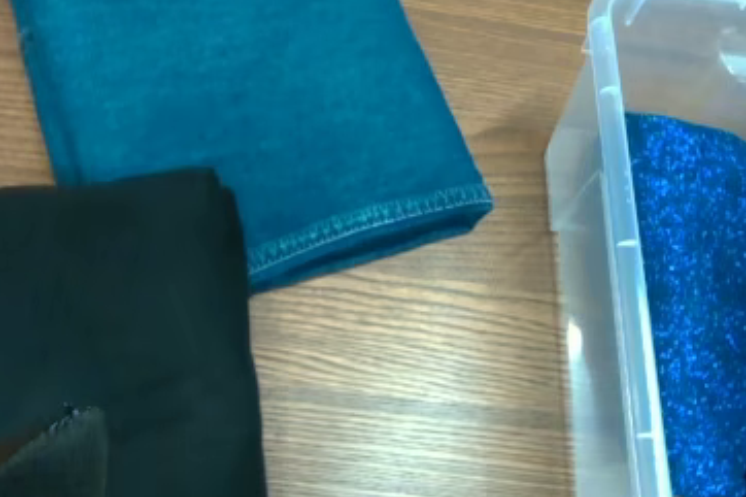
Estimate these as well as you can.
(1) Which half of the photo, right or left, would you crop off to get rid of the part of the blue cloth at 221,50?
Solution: left
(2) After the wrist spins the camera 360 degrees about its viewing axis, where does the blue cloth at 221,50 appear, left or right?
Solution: left
